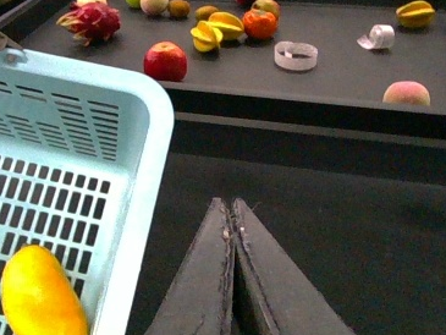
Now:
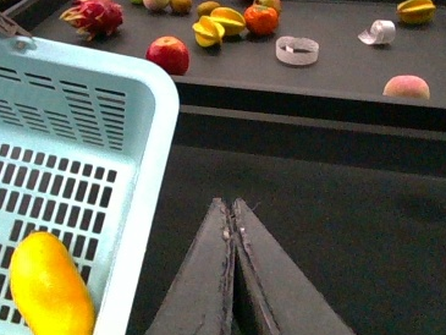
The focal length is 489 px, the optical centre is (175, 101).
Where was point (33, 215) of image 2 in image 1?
[25, 228]
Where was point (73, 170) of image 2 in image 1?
[66, 181]
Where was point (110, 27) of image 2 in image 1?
[107, 32]
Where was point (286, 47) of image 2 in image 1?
[285, 52]
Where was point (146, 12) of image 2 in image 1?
[143, 17]
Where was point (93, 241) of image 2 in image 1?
[86, 254]
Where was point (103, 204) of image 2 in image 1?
[96, 216]
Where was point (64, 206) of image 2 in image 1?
[56, 217]
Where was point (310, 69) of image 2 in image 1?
[309, 74]
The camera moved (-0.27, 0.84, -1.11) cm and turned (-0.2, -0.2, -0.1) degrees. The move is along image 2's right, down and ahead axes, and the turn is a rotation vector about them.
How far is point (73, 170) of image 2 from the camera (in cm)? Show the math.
In image 1: (66, 181)
Lens distortion: small
With the camera's turn undone = (66, 181) rotated by (0.2, 0.2, 0.1) degrees = (68, 179)
Parallax in y = 179 - 170 = 9 px, too small to triangulate
Estimated depth: about 55.6 cm
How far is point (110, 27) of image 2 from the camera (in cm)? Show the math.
In image 1: (107, 32)
Lens distortion: small
With the camera's turn undone = (107, 32) rotated by (0.2, 0.2, 0.1) degrees = (109, 30)
Parallax in y = 30 - 27 = 3 px, too small to triangulate
Estimated depth: about 125.7 cm
